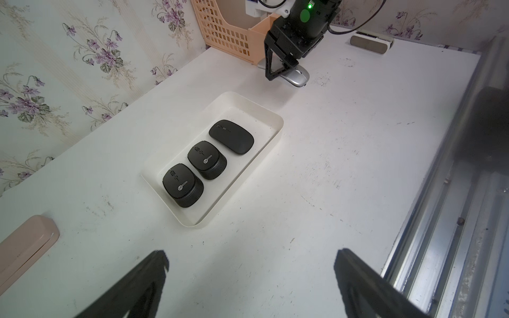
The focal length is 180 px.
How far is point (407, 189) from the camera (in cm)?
30.4
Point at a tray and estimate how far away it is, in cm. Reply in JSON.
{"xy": [232, 107], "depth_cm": 46.7}
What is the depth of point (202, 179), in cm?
37.0
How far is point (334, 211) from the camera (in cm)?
30.2
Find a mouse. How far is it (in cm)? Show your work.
Pixel: (225, 131)
Endpoints: (225, 145), (239, 125)
Apparent size = √((239 - 225)² + (145 - 125)²) = 24 px
Physical size ≈ 5.6 cm
Depth = focal length × physical size / apparent size = 180 × 5.6 / 24 = 42.0 cm
